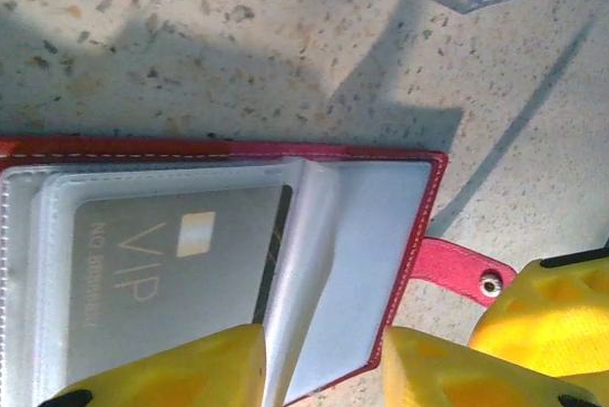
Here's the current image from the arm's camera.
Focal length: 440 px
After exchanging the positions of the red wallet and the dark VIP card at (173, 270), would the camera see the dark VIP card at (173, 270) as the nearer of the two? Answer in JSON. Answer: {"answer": "no"}
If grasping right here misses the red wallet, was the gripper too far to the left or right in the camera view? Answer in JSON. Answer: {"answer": "left"}
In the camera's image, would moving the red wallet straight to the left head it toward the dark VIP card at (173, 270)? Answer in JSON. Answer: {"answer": "yes"}
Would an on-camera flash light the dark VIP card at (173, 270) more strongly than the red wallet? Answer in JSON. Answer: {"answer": "yes"}
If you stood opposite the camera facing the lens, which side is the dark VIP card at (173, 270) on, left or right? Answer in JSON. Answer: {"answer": "right"}
